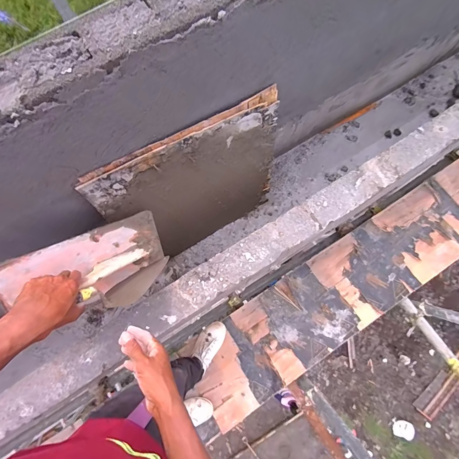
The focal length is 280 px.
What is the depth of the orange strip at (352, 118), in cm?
113.9
